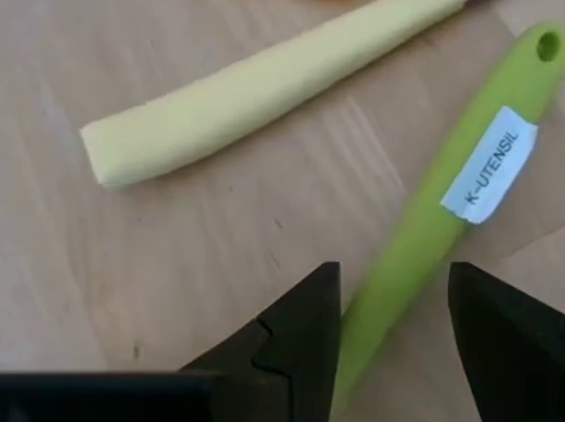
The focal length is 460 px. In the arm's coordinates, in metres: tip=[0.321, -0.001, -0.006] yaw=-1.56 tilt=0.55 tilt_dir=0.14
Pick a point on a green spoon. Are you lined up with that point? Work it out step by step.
Green spoon: pixel (438, 229)
Where the gripper would land: (393, 281)
Offset right in the image ~ 0.010 m
Offset up in the image ~ 0.012 m
Image right, in the arm's axes = (cos(yaw), sin(yaw)) = (cos(-1.56), sin(-1.56)) = (0.011, -1.000)
Image up, in the arm's axes = (-sin(yaw), cos(yaw)) = (1.000, 0.011)
Move = offset right * image right + offset up * image up = 0.010 * (0.011, -1.000) + 0.012 * (1.000, 0.011) = (0.012, -0.010) m
New position = tip + move = (0.321, -0.001) + (0.012, -0.010) = (0.333, -0.011) m
Distance to move = sqrt(0.012**2 + (-0.010)**2) = 0.016 m
Lined up (within 0.02 m)? 0.016 < 0.02, so yes
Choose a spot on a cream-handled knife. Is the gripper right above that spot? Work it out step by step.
Cream-handled knife: pixel (267, 85)
Where the gripper would land: (393, 281)
Offset right in the image ~ -0.031 m
Offset up in the image ~ 0.048 m
Image right, in the arm's axes = (cos(yaw), sin(yaw)) = (cos(-1.56), sin(-1.56)) = (0.011, -1.000)
Image up, in the arm's axes = (-sin(yaw), cos(yaw)) = (1.000, 0.011)
Move = offset right * image right + offset up * image up = -0.031 * (0.011, -1.000) + 0.048 * (1.000, 0.011) = (0.048, 0.032) m
New position = tip + move = (0.321, -0.001) + (0.048, 0.032) = (0.369, 0.031) m
Distance to move = sqrt(0.048**2 + 0.032**2) = 0.058 m
Lined up (within 0.02 m)? 0.058 >= 0.02, so no
